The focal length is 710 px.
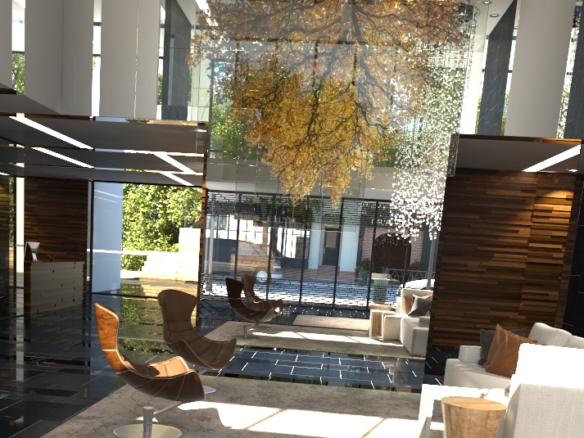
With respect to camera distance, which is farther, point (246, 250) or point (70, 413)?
point (246, 250)

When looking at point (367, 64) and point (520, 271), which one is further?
point (520, 271)

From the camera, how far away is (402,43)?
7798 millimetres

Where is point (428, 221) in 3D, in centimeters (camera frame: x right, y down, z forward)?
(160, 5, 860)

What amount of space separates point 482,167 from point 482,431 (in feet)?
25.4

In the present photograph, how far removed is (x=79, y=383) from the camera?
6.42 metres

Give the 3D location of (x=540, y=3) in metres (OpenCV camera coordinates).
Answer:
(2.70, -2.26, 8.67)

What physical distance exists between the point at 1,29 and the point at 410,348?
18.3 feet

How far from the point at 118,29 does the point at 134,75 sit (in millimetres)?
549

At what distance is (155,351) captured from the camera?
346 inches

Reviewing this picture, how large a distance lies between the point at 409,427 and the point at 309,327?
314cm

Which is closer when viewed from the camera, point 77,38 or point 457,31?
point 457,31

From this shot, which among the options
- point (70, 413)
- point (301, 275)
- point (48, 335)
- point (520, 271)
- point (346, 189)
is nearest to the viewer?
point (70, 413)

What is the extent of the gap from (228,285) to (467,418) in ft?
16.4

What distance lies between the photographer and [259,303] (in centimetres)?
867

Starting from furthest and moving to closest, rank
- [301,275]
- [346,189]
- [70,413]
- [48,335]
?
[48,335] > [301,275] > [346,189] > [70,413]

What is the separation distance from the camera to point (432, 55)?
7776 mm

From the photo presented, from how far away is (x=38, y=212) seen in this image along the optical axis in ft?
58.7

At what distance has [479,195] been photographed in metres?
11.5

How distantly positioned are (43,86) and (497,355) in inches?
226

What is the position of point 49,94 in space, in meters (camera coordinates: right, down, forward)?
(-2.80, -1.40, 8.55)

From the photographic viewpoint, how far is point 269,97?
7852 mm

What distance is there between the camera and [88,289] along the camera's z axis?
1792 centimetres
